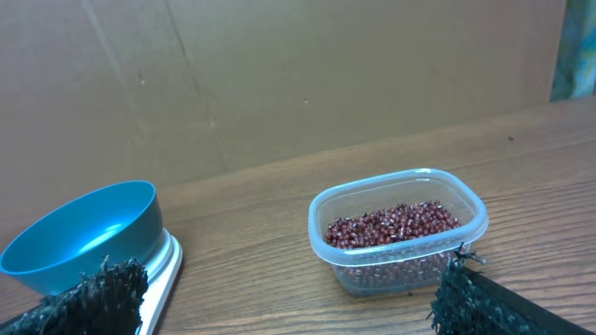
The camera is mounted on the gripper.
**Question:** What's the minimum gripper opening that fits around the bowl seen at (402,265)? I need it in cm.
**Answer:** 15.2 cm or so.

**Question:** How far is the bowl seen at (402,265) from where the picture was taken? I need it in cm.
**Answer:** About 26.1 cm.

**Question:** Give the depth of the scale relative to the camera. I need it in cm.
**Answer:** It's roughly 36.4 cm from the lens.

